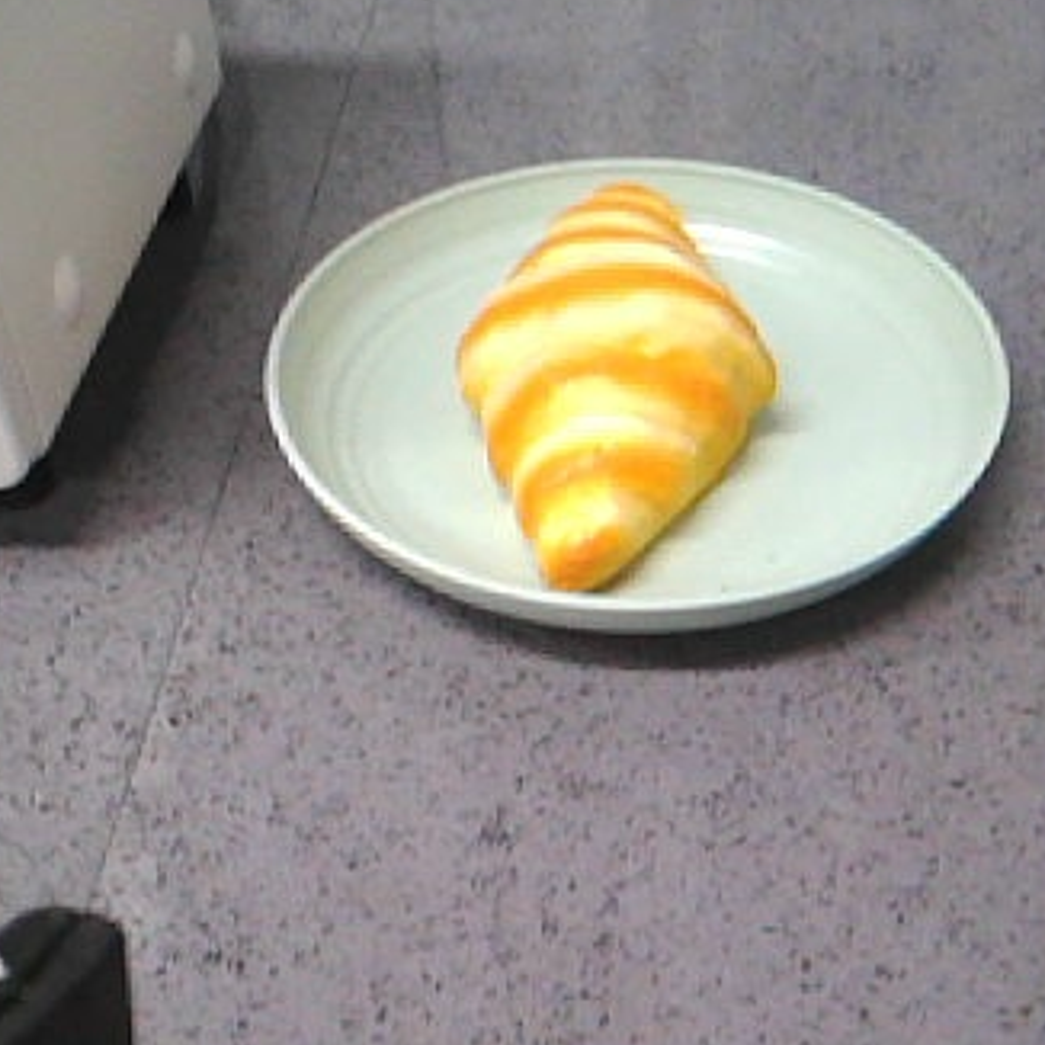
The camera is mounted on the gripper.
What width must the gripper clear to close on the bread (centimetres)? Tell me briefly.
The bread: about 7.4 centimeters.
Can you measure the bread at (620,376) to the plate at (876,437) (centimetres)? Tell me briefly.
Close to 8.2 centimeters.
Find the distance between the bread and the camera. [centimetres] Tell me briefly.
I'd say 39.1 centimeters.
